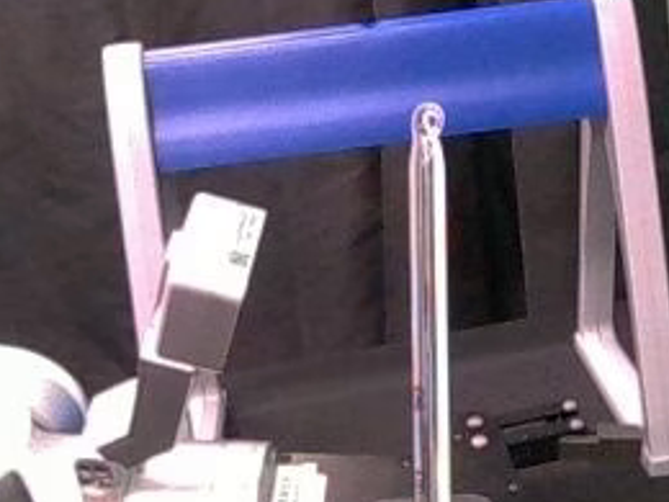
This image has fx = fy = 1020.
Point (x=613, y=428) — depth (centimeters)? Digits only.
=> 42
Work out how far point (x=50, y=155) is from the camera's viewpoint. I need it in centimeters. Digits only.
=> 134
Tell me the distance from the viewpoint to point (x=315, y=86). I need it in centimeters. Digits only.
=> 56
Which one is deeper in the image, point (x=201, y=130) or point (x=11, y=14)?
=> point (x=11, y=14)
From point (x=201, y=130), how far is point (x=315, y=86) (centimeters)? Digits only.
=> 7
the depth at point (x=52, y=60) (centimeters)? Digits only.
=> 129
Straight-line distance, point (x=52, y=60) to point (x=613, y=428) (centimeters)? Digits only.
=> 104
